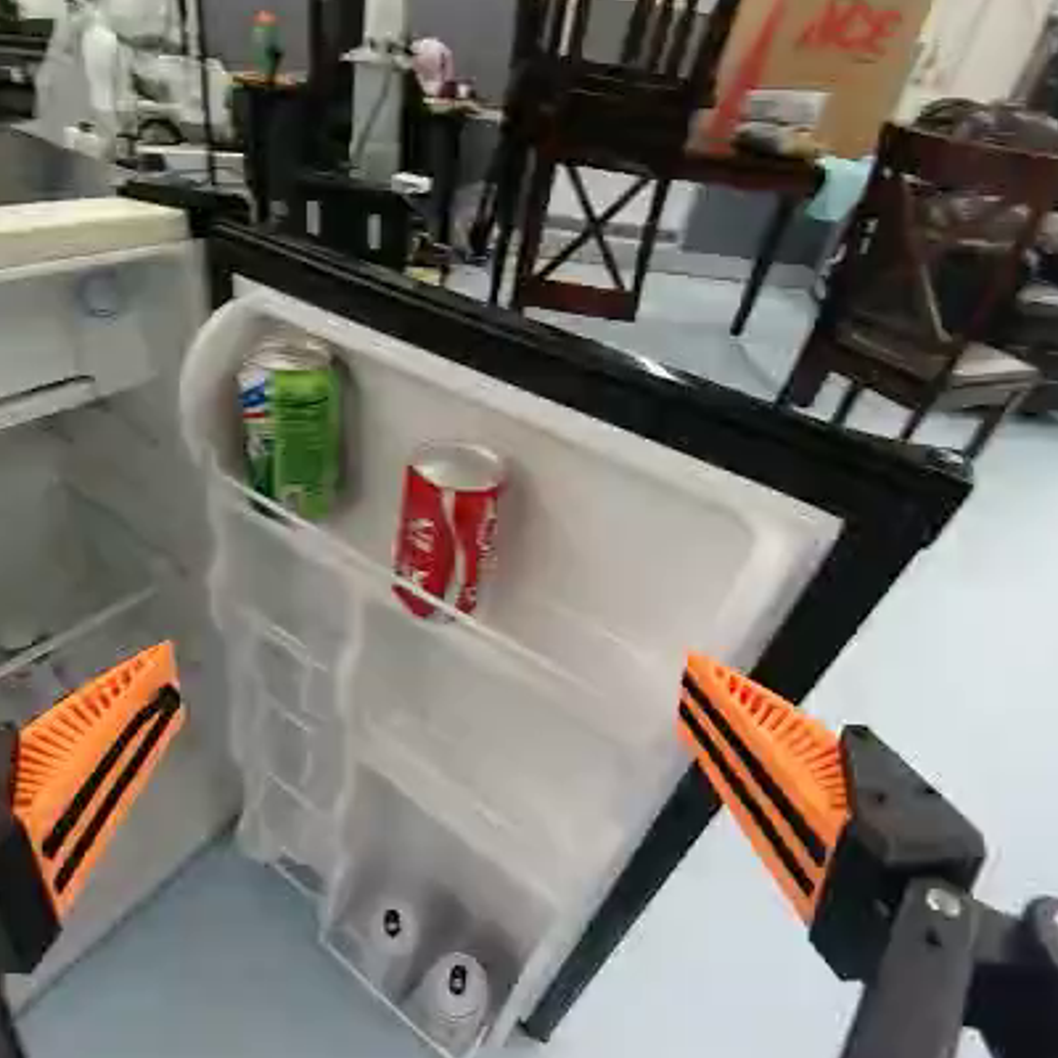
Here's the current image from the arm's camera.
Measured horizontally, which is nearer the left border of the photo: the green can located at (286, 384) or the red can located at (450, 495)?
The green can
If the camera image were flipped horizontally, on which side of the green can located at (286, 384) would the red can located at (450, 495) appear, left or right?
Left
